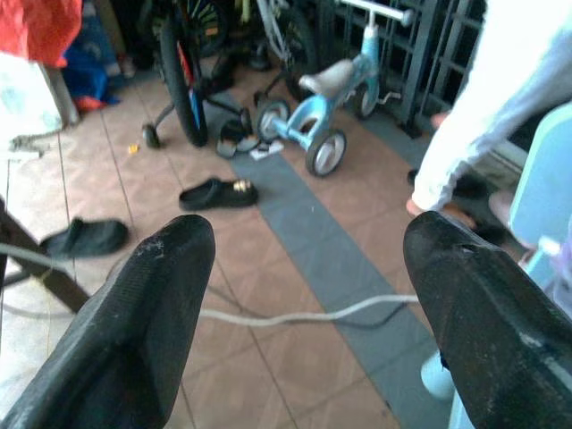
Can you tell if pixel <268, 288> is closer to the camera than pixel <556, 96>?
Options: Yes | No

No

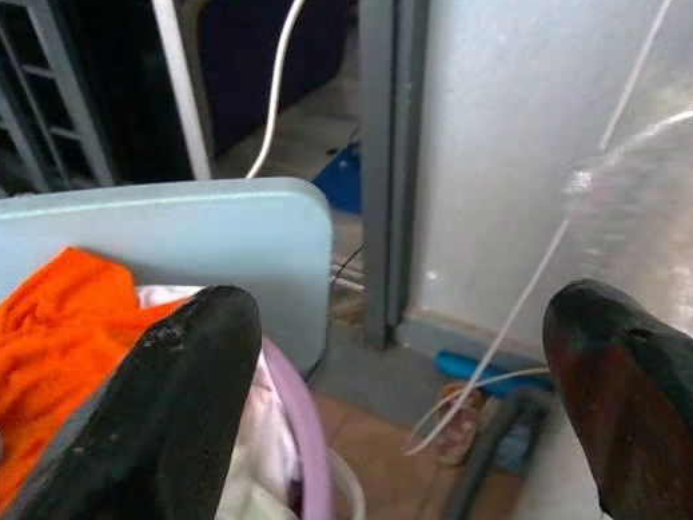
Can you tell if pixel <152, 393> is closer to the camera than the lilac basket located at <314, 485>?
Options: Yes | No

Yes

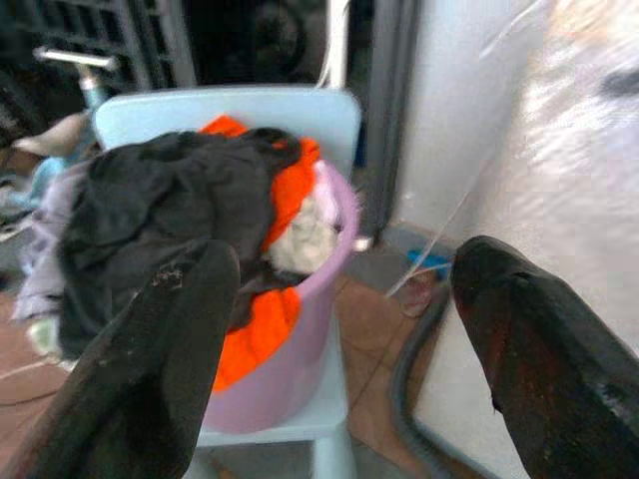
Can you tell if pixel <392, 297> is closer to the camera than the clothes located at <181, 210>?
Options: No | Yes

No

